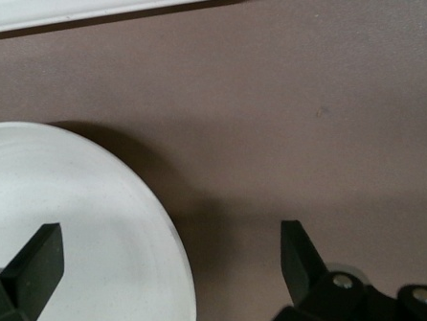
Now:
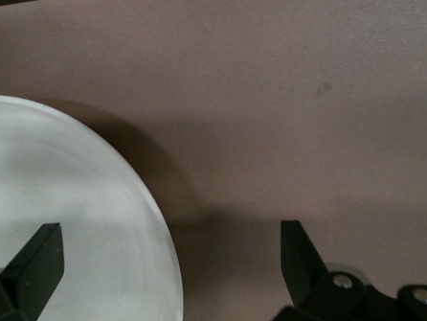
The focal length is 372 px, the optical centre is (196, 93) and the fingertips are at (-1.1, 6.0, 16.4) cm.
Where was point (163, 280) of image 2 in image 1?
[171, 270]
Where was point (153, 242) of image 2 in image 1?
[160, 237]
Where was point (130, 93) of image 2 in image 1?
[142, 113]
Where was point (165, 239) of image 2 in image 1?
[171, 234]
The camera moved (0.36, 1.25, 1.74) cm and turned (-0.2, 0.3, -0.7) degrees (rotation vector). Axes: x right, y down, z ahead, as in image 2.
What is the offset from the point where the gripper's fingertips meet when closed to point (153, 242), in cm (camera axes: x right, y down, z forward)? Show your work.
Same point in image 1: (160, 237)
Lens distortion: small
Corrected for the turn = (160, 237) rotated by (0.2, -0.3, 0.7) degrees = (156, 235)
Shift in y = 235 − 242 = -7 px, too small to triangulate
Estimated depth ≈ 18.6 cm
Right of the camera = (x − centre x) × depth / focal length = (153 − 196) × 18.6 / 372 = -2.2 cm
Down from the camera = (y − centre y) × depth / focal length = (242 − 93) × 18.6 / 372 = 7.5 cm
Offset = (right, down, depth) − fingertips = (-2.2, 7.5, 18.6) − (-1.1, 6.0, 16.4) = (-1.1, 1.5, 2.2) cm
Between the fingers? no
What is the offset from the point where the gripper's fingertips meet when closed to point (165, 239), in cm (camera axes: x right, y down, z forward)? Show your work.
Same point in image 1: (171, 234)
Lens distortion: too large to triangulate
Estimated depth ≈ 17.2 cm
Right of the camera = (x − centre x) × depth / focal length = (165 − 196) × 17.2 / 372 = -1.4 cm
Down from the camera = (y − centre y) × depth / focal length = (239 − 93) × 17.2 / 372 = 6.8 cm
Offset = (right, down, depth) − fingertips = (-1.4, 6.8, 17.2) − (-1.1, 6.0, 16.4) = (-0.3, 0.8, 0.8) cm
Between the fingers? maybe
